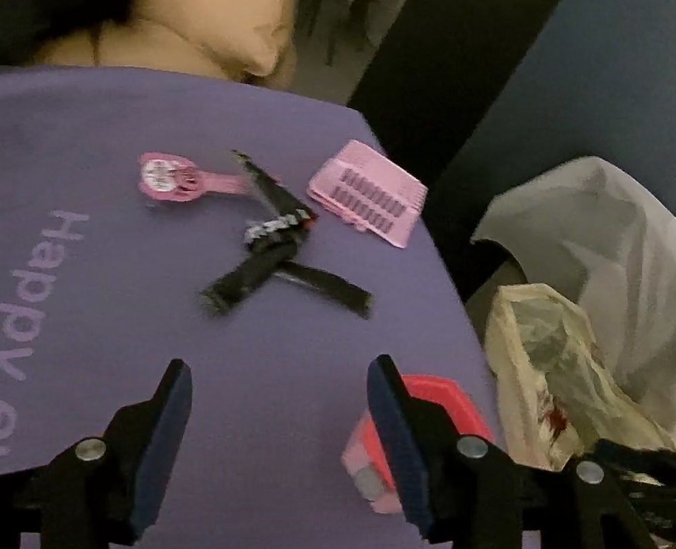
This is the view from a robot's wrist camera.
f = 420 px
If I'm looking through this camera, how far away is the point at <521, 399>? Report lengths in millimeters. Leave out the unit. 231
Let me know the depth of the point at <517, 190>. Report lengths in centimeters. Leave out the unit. 50.4
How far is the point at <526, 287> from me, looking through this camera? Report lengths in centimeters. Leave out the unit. 33.5
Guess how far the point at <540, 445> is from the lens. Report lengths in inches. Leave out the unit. 8.3
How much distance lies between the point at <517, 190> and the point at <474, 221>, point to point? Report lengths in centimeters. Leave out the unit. 7.4
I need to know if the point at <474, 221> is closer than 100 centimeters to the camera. yes
